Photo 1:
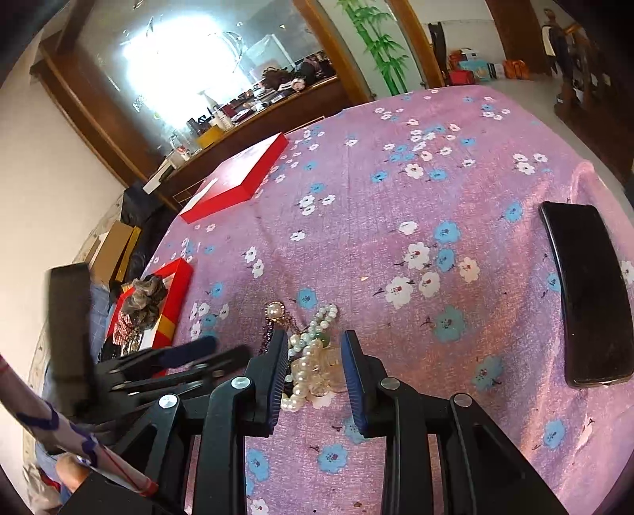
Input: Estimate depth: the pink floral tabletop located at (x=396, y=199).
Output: 24.9 centimetres.
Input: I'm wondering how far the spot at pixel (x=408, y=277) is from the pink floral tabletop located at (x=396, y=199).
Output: 10.6 centimetres.
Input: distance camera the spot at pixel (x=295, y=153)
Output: 48.2 centimetres.
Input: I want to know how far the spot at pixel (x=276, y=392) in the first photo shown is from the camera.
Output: 7.9 centimetres.
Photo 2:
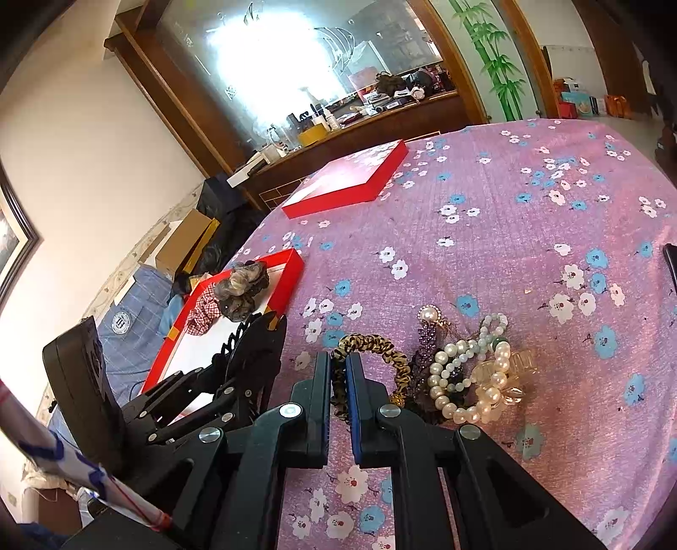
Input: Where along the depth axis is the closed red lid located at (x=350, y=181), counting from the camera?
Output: 45.6 centimetres.
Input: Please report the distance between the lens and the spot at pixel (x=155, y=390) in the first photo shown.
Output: 11.1 centimetres.
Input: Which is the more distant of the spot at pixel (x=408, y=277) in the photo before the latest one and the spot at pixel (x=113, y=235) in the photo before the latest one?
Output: The spot at pixel (x=113, y=235) in the photo before the latest one.
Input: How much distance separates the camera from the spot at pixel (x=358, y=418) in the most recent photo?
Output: 7.8 centimetres.
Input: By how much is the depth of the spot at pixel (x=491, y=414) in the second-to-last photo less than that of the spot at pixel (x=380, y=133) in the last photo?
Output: 61.7 centimetres.
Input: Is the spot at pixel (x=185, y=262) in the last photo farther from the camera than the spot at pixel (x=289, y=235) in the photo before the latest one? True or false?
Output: True.
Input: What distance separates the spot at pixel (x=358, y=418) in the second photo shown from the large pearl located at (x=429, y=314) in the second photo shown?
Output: 15.2 centimetres.
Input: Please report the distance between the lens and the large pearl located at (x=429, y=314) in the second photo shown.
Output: 21.0 centimetres.
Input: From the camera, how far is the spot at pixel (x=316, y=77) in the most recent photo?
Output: 80.4 centimetres.
